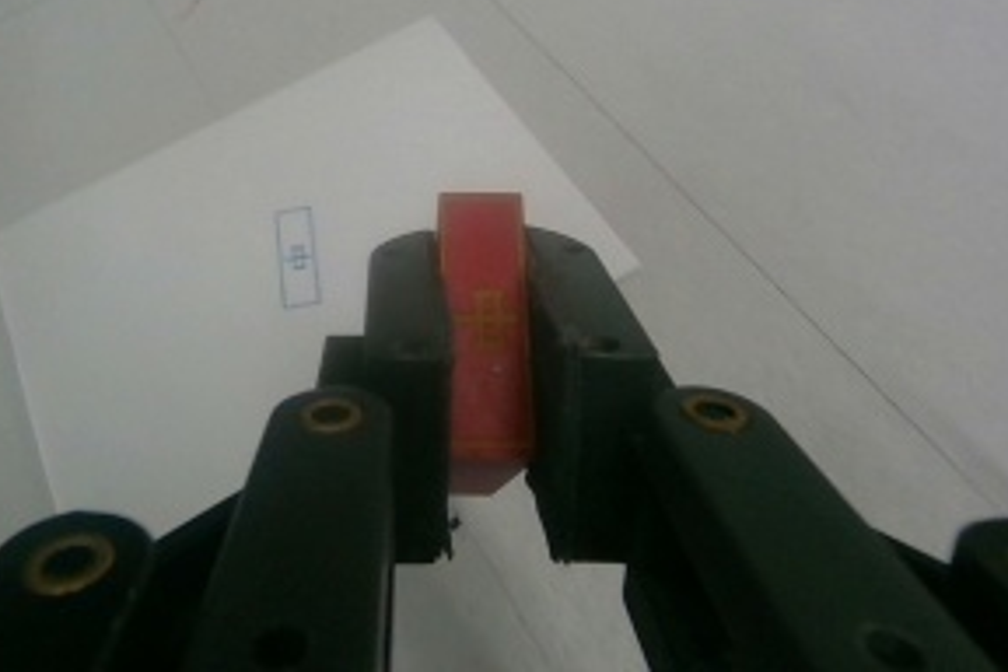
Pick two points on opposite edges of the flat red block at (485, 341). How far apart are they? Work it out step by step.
Actual span: about 4.1 cm
Opposite edges: (480, 192), (492, 493)
Span in the image = sqrt((492 - 480)^2 + (493 - 192)^2) = 301 px
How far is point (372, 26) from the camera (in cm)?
23.9
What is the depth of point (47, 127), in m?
0.24
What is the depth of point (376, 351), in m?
0.08
